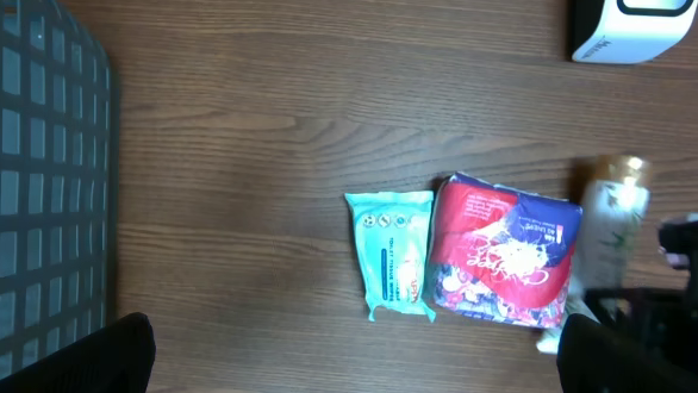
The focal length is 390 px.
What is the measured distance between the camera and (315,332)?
1.310 feet

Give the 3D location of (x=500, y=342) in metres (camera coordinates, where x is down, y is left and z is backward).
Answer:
(0.155, -0.161, -0.408)

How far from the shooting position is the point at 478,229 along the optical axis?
34.9cm

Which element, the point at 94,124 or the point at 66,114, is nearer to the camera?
the point at 66,114

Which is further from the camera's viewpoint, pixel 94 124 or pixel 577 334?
pixel 94 124

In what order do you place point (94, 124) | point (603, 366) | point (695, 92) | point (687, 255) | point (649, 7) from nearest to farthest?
point (603, 366), point (687, 255), point (94, 124), point (649, 7), point (695, 92)

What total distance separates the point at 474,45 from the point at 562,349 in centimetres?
39.0

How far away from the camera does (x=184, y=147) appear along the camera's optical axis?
39.7 centimetres

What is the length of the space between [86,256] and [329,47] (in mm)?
297

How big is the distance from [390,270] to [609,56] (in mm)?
319

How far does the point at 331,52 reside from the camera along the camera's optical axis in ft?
1.332

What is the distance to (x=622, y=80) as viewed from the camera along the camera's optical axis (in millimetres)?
419

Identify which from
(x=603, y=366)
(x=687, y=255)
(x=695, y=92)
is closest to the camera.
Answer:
(x=603, y=366)

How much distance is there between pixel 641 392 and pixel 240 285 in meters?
0.375

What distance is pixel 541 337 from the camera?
0.400 m

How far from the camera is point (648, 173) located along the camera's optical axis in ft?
1.299

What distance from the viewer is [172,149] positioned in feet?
1.300

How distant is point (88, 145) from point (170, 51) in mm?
139

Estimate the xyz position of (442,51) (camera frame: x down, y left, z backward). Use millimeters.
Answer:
(-154, -99, -411)

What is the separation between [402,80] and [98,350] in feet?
1.249

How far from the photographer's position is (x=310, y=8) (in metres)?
0.406

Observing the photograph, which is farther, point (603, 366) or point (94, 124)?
point (94, 124)

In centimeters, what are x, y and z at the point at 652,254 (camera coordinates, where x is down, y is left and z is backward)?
(6.3, -33.0, -41.6)
